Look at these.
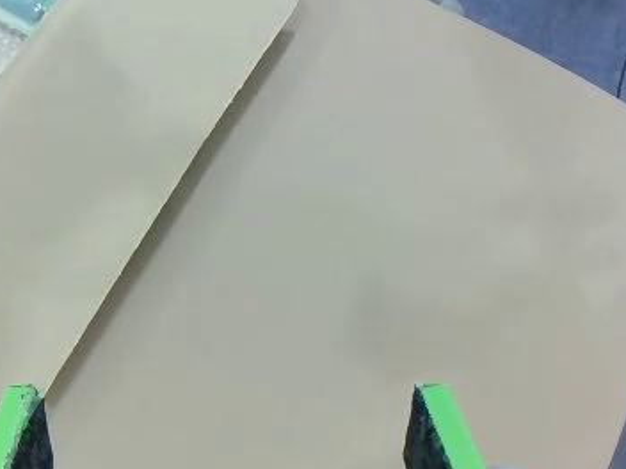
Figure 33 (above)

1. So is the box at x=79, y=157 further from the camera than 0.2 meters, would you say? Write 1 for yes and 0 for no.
1
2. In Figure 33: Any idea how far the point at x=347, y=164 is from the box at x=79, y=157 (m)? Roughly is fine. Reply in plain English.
Going straight from the point at x=347, y=164 to the box at x=79, y=157 covers 0.18 meters.
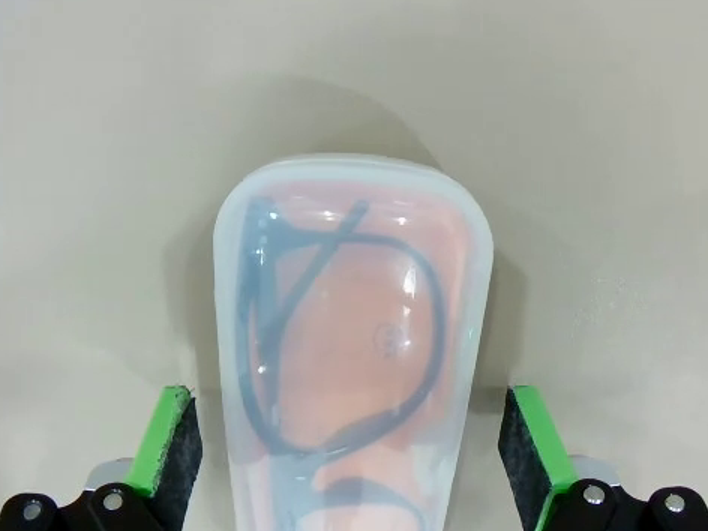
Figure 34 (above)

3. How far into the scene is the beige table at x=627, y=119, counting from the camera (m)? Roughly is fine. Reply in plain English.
Along the camera's viewing axis, the beige table at x=627, y=119 is 0.12 meters out.
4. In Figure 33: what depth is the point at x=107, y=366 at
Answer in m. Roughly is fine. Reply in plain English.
The depth of the point at x=107, y=366 is 0.39 meters.
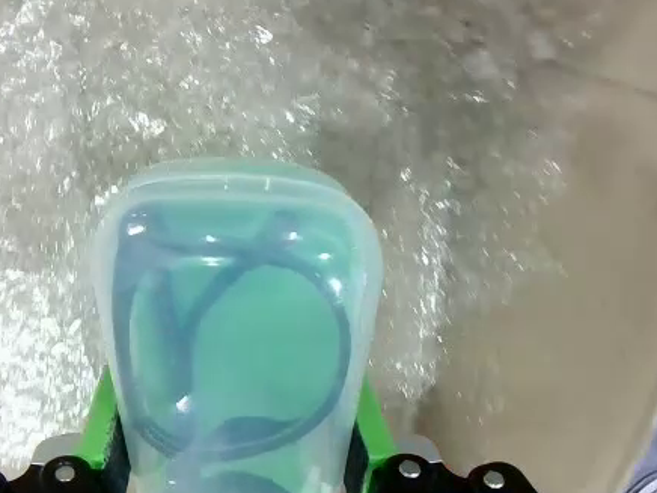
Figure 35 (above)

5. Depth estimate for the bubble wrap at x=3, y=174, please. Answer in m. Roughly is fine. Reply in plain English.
The distance between the lens and the bubble wrap at x=3, y=174 is 0.13 meters.
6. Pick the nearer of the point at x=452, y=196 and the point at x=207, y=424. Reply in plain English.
Of the point at x=452, y=196 and the point at x=207, y=424, the lower depth value goes to the point at x=207, y=424.
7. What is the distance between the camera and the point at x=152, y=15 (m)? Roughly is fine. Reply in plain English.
The camera is separated from the point at x=152, y=15 by 0.13 meters.
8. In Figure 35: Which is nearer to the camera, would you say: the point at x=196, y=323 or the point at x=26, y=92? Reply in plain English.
Of the point at x=26, y=92 and the point at x=196, y=323, the one nearer the lens is the point at x=196, y=323.
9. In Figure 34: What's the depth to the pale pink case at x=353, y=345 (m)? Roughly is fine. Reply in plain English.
In camera coordinates, the pale pink case at x=353, y=345 has a depth of 0.14 meters.
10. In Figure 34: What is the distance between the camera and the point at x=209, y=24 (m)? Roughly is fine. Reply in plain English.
The point at x=209, y=24 is at a depth of 0.12 meters.
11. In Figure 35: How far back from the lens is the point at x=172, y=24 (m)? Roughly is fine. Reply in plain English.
The point at x=172, y=24 appears at a camera distance of 0.13 meters.
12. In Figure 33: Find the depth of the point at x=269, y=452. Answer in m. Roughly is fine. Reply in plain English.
The distance between the lens and the point at x=269, y=452 is 0.39 meters.
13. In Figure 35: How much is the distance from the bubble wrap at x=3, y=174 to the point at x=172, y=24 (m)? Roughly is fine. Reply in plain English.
As the crow flies, the bubble wrap at x=3, y=174 to the point at x=172, y=24 is 0.06 meters.
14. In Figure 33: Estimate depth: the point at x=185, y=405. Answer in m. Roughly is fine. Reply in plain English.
The point at x=185, y=405 lies at roughly 0.39 meters from the camera.
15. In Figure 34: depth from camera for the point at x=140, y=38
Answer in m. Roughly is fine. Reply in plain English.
The point at x=140, y=38 has a depth from the camera of 0.12 meters.
